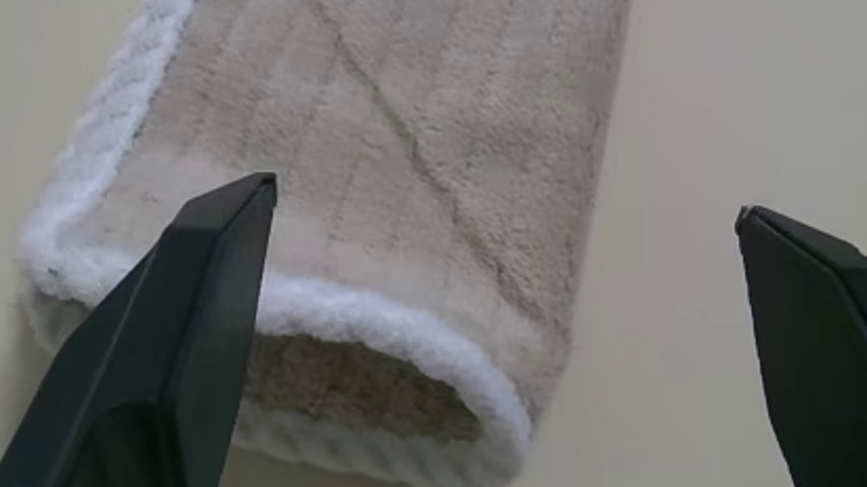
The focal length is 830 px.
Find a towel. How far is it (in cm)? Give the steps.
Location: (378, 24)
Endpoints: (144, 10), (611, 89)
Apparent span = sqrt((611 - 144)**2 + (89 - 10)**2) = 474 px
Physical span ~ 11.4 cm
Depth = focal length * physical span / apparent span = 830 * 11.4 / 474 = 20.0 cm
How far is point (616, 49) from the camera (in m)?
0.205
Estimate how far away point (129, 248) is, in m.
0.163
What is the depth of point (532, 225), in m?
0.179
